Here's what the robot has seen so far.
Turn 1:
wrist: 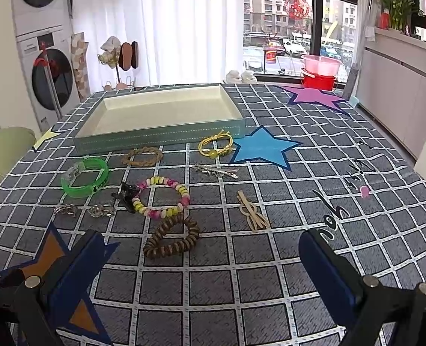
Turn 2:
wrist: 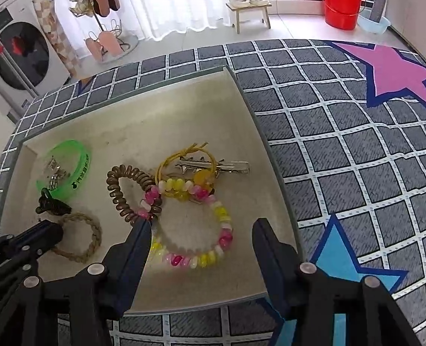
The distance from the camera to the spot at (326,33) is 49.4 in.
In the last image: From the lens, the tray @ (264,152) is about 6.7 in away.
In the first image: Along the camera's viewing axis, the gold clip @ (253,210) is 10.0 in out.
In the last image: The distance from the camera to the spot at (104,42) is 52.7 in.
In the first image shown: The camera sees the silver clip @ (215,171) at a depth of 12.1 in.
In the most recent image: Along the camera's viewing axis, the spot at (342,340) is 4.4 in out.
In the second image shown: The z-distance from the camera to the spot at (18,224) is 7.8 in.
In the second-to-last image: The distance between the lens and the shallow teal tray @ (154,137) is 13.9 in.
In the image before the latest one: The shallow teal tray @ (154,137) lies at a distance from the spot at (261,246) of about 9.2 in.
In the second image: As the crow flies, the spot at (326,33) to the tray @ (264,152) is 64.1 in.
